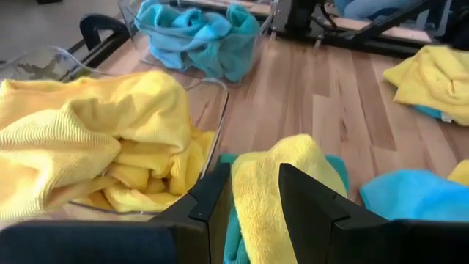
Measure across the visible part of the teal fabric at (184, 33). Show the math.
Real size ~ 21.2 cm
Opposite edges: (135, 25), (254, 46)
Size in pixels = sqrt((254 - 135)**2 + (46 - 25)**2) = 121 px
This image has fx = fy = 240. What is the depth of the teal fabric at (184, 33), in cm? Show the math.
Depth = focal length * real size / size in pixels = 240 * 21.2 / 121 = 42.0 cm
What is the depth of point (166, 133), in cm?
23.5
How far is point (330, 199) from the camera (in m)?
0.070
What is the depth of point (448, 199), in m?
0.268
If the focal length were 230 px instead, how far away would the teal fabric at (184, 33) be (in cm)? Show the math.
Depth = focal length * real size / size in pixels = 230 * 21.2 / 121 = 40.3 cm
